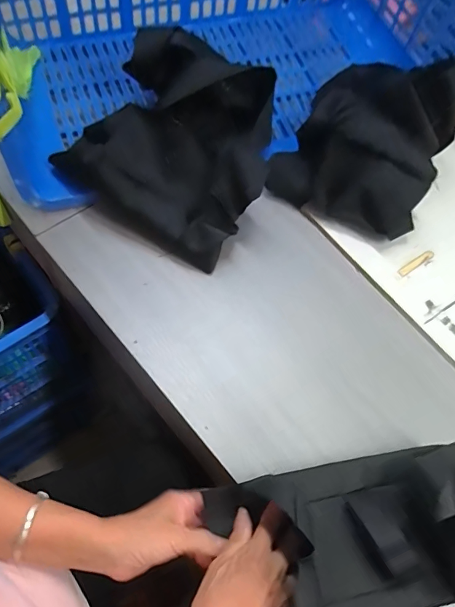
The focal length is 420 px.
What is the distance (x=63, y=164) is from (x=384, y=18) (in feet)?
1.786

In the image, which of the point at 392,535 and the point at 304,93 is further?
the point at 304,93

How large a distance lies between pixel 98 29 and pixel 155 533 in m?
0.721

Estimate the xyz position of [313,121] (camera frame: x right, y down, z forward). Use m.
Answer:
(0.104, -0.221, 0.595)

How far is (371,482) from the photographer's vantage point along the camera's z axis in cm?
40.9

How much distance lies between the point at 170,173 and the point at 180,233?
7.0cm

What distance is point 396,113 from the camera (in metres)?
0.562

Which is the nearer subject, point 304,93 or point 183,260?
point 183,260

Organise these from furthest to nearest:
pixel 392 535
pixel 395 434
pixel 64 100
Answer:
pixel 64 100 → pixel 395 434 → pixel 392 535

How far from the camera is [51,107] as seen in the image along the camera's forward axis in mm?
638

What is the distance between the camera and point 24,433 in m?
0.872

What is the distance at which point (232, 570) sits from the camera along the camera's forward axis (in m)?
0.345

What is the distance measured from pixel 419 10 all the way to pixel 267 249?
0.423 meters

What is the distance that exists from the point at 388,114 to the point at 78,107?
0.418 m

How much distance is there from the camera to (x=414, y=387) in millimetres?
507

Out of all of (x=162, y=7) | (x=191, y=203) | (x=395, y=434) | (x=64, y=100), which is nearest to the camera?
(x=395, y=434)

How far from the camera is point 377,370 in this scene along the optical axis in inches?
20.38

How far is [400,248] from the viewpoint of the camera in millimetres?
595

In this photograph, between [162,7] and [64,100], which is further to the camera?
[162,7]

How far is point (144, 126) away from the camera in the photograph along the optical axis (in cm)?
53.5

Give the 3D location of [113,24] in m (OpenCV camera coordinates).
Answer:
(-0.179, -0.412, 0.703)

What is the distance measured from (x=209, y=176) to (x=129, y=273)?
0.491ft

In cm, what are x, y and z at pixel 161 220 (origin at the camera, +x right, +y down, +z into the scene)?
(-8.4, -9.5, 53.1)
